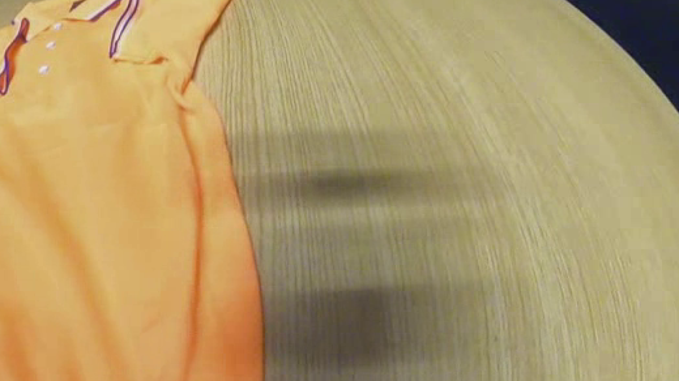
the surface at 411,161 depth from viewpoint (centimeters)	24.7
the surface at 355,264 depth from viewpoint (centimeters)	20.5
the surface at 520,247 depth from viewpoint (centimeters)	21.9
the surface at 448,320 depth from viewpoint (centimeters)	19.1
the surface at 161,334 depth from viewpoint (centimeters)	16.8
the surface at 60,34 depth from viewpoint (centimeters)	32.9
